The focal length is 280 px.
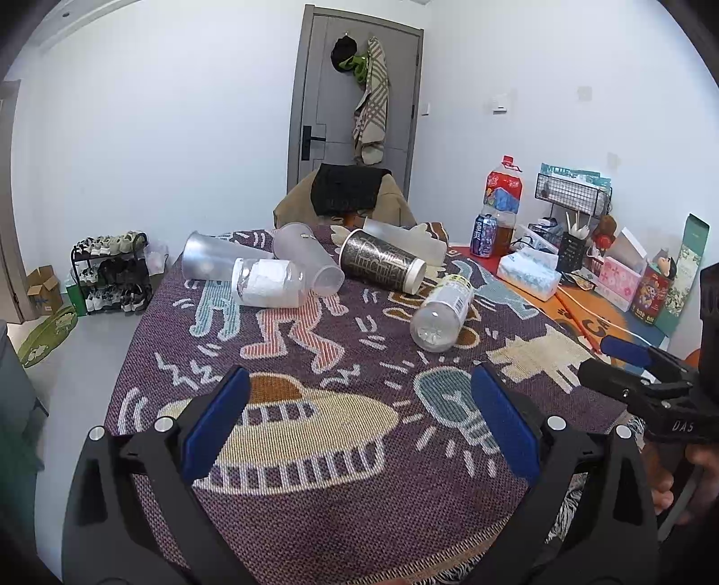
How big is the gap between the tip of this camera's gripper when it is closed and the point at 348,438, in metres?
0.136

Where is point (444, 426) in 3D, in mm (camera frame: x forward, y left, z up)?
(240, -84, -136)

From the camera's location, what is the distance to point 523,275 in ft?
1.757

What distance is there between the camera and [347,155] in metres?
1.756

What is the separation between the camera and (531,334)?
386 millimetres

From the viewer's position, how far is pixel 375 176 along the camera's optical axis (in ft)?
3.585

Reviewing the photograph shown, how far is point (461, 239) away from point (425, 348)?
1.342 meters

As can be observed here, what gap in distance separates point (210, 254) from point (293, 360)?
23.8cm

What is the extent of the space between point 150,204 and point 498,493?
210.6 centimetres

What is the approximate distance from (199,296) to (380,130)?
162.5 cm

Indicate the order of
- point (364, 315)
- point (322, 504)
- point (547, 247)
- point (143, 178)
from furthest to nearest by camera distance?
point (143, 178)
point (547, 247)
point (364, 315)
point (322, 504)

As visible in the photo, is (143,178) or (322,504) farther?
(143,178)

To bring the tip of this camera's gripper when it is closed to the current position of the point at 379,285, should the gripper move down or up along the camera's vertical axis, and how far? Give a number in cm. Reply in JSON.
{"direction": "up", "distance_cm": 4.1}

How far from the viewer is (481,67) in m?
1.039

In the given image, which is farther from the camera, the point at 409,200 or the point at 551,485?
the point at 409,200

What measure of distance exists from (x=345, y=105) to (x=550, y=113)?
4.259 ft

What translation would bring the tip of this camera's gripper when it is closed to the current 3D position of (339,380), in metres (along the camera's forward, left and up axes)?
(0.150, 0.021, -0.062)

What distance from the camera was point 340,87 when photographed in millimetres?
1490

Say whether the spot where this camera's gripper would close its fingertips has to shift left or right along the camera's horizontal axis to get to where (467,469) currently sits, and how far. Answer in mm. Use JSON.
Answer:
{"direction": "right", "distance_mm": 97}

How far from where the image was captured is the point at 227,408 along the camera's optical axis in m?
0.088

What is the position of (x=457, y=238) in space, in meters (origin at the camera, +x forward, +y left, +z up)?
(1.554, -0.585, 0.304)

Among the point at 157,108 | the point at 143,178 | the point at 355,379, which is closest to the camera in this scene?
the point at 355,379

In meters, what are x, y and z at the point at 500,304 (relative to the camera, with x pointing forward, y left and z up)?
(0.466, -0.263, -0.028)

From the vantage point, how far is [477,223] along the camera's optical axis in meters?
0.688

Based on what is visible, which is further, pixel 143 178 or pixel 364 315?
pixel 143 178

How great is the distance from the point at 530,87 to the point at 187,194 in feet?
6.732

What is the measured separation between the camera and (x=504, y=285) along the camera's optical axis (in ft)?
1.741
